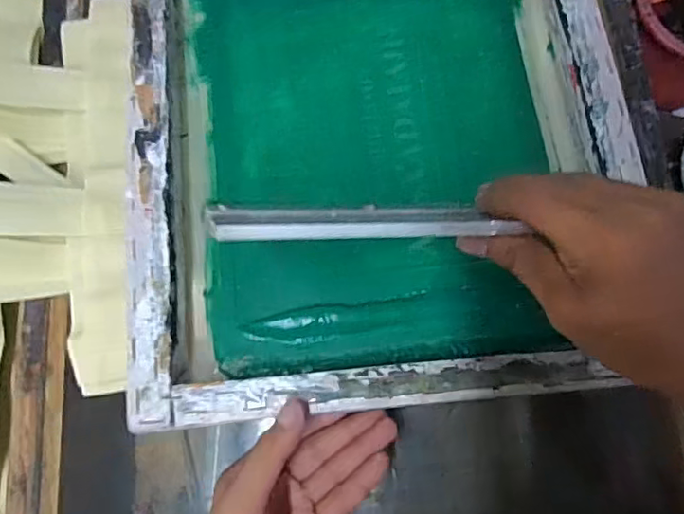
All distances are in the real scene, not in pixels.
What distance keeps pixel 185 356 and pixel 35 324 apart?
0.126m

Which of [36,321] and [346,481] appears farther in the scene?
[36,321]

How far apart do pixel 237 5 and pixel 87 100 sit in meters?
0.143

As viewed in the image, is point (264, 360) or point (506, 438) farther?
point (506, 438)

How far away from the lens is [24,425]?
431 mm

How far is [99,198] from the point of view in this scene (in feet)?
1.437

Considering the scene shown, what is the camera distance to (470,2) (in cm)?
47.5

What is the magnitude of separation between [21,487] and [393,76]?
398 millimetres

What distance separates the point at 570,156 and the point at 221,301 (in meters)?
0.282

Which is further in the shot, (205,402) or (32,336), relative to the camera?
(32,336)

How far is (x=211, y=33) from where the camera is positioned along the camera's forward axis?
1.580 ft

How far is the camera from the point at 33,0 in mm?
510

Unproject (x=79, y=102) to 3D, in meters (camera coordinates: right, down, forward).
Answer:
(-0.200, -0.119, 0.460)

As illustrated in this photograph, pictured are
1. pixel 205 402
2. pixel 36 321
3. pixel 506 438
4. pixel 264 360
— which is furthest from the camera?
pixel 506 438

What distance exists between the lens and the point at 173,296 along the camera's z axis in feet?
1.282

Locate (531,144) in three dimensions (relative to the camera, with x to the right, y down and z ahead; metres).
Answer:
(0.147, -0.087, 0.447)

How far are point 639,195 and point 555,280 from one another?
0.173ft

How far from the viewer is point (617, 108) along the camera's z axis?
0.417 m

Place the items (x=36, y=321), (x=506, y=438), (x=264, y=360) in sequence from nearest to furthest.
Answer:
(x=264, y=360) < (x=36, y=321) < (x=506, y=438)

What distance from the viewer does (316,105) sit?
45.8cm

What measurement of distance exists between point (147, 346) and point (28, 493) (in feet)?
0.480

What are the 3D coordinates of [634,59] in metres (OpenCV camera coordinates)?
(0.246, -0.166, 0.483)

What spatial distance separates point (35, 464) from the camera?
0.423 metres
